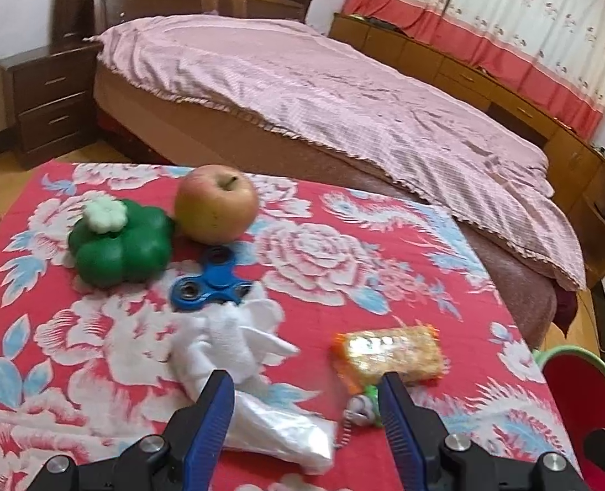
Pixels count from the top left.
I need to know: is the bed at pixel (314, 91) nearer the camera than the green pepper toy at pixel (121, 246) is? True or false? False.
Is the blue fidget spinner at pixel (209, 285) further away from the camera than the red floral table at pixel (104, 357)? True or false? True.
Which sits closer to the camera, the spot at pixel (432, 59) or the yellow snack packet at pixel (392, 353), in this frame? The yellow snack packet at pixel (392, 353).
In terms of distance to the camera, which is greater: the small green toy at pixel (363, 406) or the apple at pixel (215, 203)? The apple.
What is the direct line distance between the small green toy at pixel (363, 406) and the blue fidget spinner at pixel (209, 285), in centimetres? 14.3 centimeters.
